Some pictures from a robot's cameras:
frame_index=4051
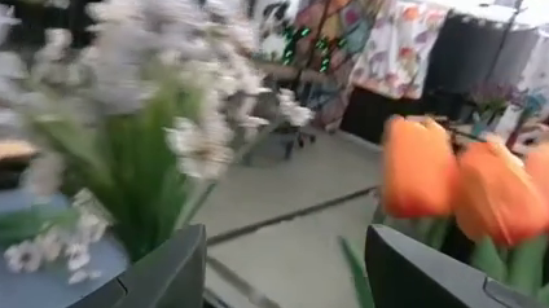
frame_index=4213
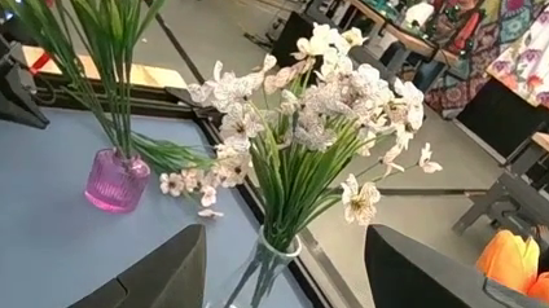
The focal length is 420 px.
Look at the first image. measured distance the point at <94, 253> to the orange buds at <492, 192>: 49.4 centimetres
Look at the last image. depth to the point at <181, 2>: 395.6 centimetres
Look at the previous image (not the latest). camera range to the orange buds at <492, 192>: 16.7 centimetres
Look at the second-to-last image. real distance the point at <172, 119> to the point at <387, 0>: 449.1 centimetres
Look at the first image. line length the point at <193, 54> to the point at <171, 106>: 3.3 centimetres
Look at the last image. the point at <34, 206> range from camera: 48.2 centimetres
